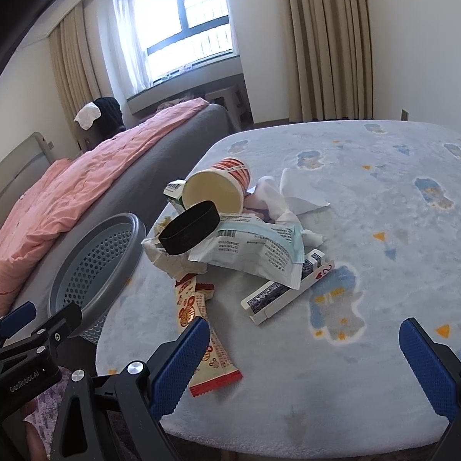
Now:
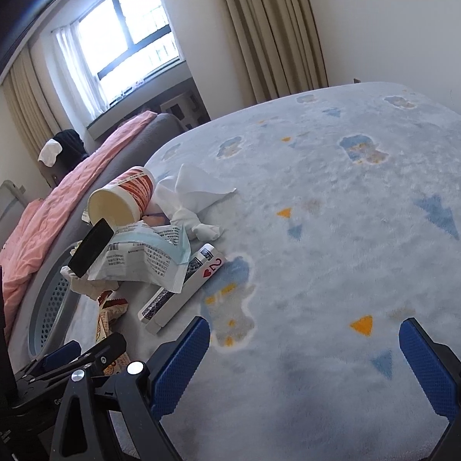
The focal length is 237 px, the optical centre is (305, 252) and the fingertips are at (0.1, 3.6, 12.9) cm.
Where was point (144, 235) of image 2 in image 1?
[263, 229]
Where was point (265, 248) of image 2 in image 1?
[367, 263]
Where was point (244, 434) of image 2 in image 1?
[357, 413]
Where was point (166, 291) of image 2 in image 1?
[278, 285]
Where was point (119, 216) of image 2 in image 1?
[225, 202]
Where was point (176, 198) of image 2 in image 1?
[282, 199]
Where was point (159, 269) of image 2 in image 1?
[280, 265]
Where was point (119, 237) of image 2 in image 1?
[232, 225]
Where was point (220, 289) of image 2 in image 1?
[329, 291]
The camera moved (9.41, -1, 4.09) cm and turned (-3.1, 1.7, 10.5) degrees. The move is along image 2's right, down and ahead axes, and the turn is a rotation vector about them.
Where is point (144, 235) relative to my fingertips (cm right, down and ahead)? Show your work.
Same point in image 1: (263, 229)
Lens distortion: too large to triangulate
Estimated depth ≈ 17.5 cm
Right of the camera ≈ -14.3 cm
Down from the camera ≈ -1.6 cm
From the fingertips = (right, down, depth) - fingertips = (-14.3, -1.6, 17.5) - (0.1, 3.6, 12.9) = (-14.4, -5.2, 4.6) cm
If I closed now, would that point be between the fingertips? no
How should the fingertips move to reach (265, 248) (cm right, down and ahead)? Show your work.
Same point in image 1: (367, 263)
Lens distortion: small
With the camera's turn undone = (367, 263) rotated by (3.1, -1.7, -10.5) degrees = (359, 239)
Shift in x = 359 - 265 = 94 px
Pixels from centre = 359 - 305 = 54 px
Depth = (focal length * move right - pixels from centre * move ahead) / shift = (237 * 9.41 - 54 * 4.09) / 94 = (2230.17 - 220.86) / 94 = 2009.31 / 94 = 21.4 cm
Right of the camera = (x - centre x) * depth / focal length = (265 - 305) * 21.4 / 237 = -3.6 cm
Down from the camera = (y - centre y) * depth / focal length = (248 - 252) * 21.4 / 237 = -0.4 cm
From the fingertips = (right, down, depth) - fingertips = (-3.6, -0.4, 21.4) - (0.1, 3.6, 12.9) = (-3.7, -4.0, 8.5) cm
If I closed now, would that point be between the fingertips? no
